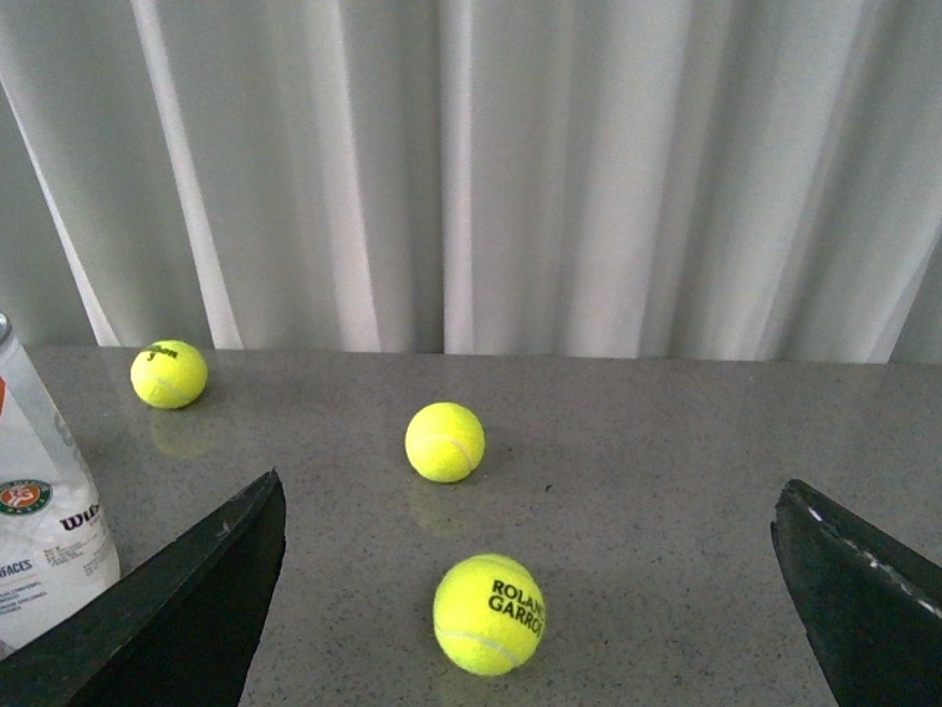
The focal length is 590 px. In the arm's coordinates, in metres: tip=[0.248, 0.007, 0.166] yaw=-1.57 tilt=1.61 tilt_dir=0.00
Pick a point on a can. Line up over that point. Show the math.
Can: pixel (44, 503)
Going straight down, the gripper lands: below the picture
Error right in the picture ~ -0.254 m
Error up in the picture ~ 0.175 m
Picture right, in the arm's axes = (cos(yaw), sin(yaw)) = (cos(-1.57), sin(-1.57)) = (0.001, -1.000)
Picture up, in the arm's axes = (-sin(yaw), cos(yaw)) = (1.000, 0.001)
Move = error right * picture right + error up * picture up = -0.254 * (0.001, -1.000) + 0.175 * (1.000, 0.001) = (0.175, 0.254) m
Target = tip + move = (0.248, 0.007) + (0.175, 0.254) = (0.423, 0.261) m
Distance to move = sqrt(0.175**2 + 0.254**2) = 0.308 m
Lined up before moving (within 0.02 m)? 0.308 >= 0.02, so no
